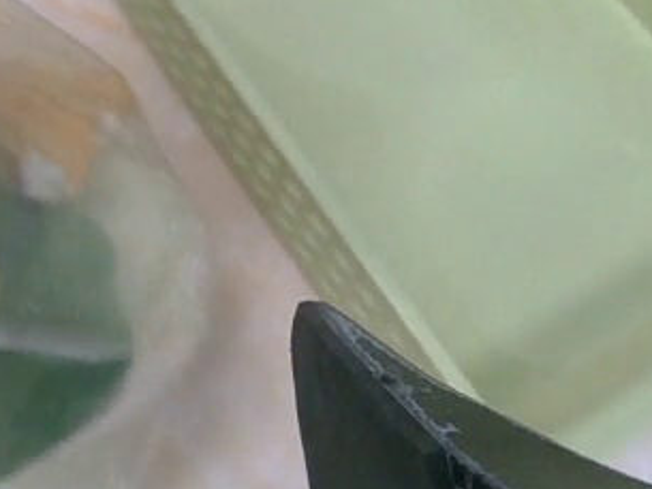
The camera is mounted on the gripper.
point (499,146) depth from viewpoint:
40.3 cm
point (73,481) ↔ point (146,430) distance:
3.2 cm
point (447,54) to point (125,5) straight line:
14.1 cm
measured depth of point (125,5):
37.7 cm
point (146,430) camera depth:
33.7 cm
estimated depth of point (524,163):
40.2 cm
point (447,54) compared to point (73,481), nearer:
point (73,481)
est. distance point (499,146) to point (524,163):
1.2 cm
